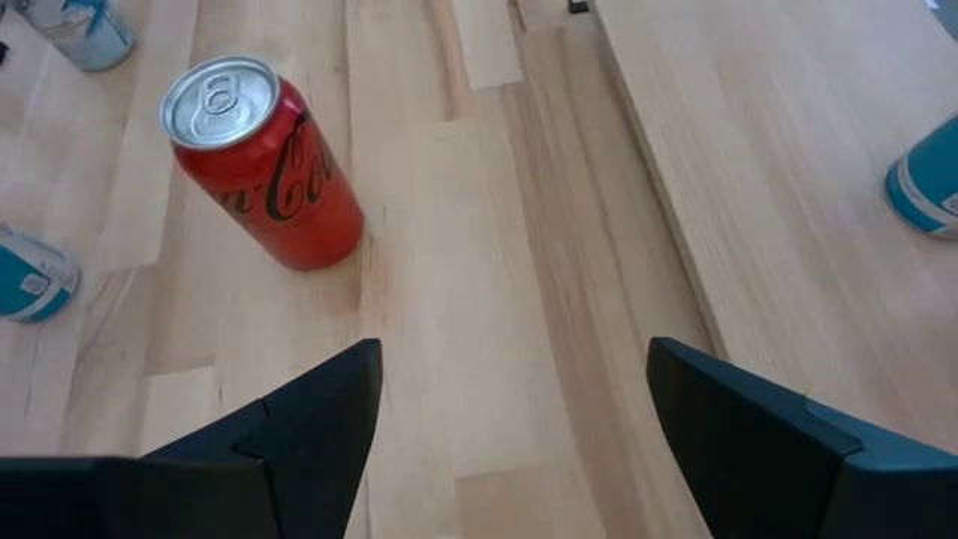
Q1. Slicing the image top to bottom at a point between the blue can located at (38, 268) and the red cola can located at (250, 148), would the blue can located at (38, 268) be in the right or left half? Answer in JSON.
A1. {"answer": "left"}

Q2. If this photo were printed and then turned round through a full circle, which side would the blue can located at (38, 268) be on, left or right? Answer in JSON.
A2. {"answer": "left"}

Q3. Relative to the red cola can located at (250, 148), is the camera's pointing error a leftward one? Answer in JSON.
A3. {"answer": "no"}

